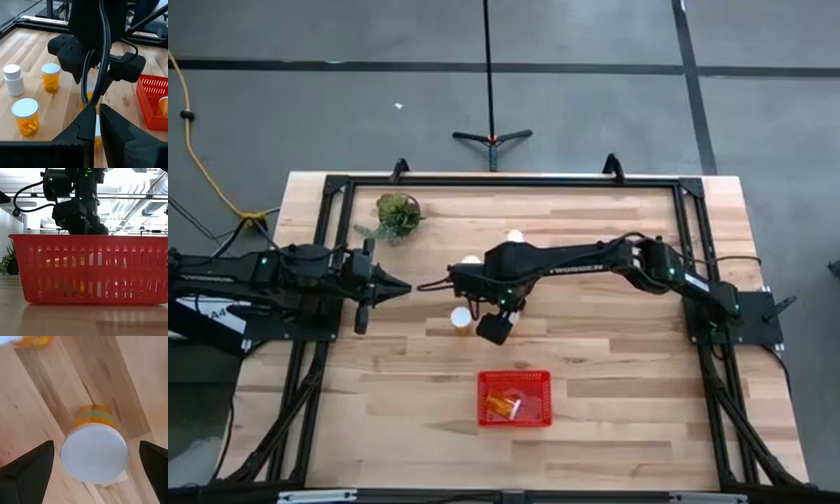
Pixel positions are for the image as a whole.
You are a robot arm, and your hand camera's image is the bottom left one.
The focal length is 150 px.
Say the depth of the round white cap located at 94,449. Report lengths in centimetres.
About 9.8cm
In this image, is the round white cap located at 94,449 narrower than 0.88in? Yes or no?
No
